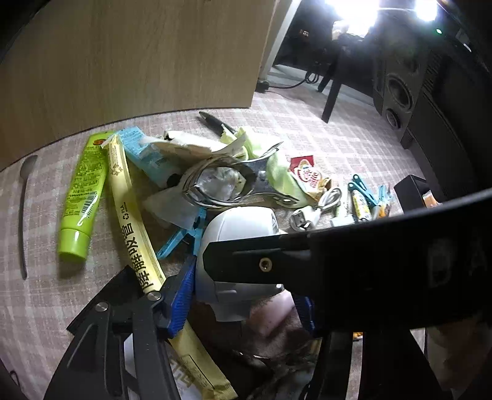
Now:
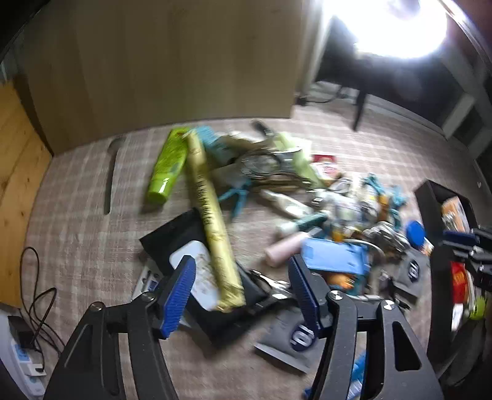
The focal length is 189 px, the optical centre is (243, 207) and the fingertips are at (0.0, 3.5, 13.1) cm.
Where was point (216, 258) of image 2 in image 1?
[182, 356]
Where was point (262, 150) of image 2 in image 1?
[222, 160]
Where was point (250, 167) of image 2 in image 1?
[203, 189]
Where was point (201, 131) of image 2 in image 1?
[127, 135]
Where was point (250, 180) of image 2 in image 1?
[205, 210]
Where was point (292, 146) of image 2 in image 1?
[258, 147]
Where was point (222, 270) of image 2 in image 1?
[196, 370]
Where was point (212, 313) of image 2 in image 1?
out of view
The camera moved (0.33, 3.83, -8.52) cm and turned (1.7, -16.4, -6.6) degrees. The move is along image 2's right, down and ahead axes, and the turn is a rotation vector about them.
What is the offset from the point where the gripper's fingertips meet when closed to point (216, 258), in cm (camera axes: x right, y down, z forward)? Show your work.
In image 1: (182, 356)
Lens distortion: too large to triangulate
Depth by eye ≈ 17.6 cm
Right of the camera ≈ -2.6 cm
Down from the camera ≈ 4.9 cm
From the fingertips = (right, down, depth) - fingertips = (-2.6, 4.9, 17.6) - (0.0, 3.5, 13.1) = (-2.6, 1.4, 4.5) cm
Between the fingers? no
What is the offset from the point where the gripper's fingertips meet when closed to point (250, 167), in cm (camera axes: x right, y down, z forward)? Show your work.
In image 1: (203, 189)
Lens distortion: small
With the camera's turn undone = (203, 189) rotated by (-1.7, 16.4, 6.6) degrees = (260, 194)
Disparity in y = 194 - 167 = 27 px
Pixels from centre = 194 - 207 = -13 px
Depth = (focal length * move down - pixels from centre * move ahead) / disparity = (189 * 3.83 - (-13) * (-8.52)) / 27 = (723.87 - 110.76) / 27 = 613.11 / 27 = 22.7 cm
Right of the camera = (x - centre x) * depth / focal length = (250 - 243) * 22.7 / 189 = 0.8 cm
Down from the camera = (y - centre y) * depth / focal length = (167 - 207) * 22.7 / 189 = -4.8 cm
From the fingertips = (right, down, depth) - fingertips = (0.8, -4.8, 22.7) - (0.0, 3.5, 13.1) = (0.8, -8.3, 9.6) cm
Between the fingers? no
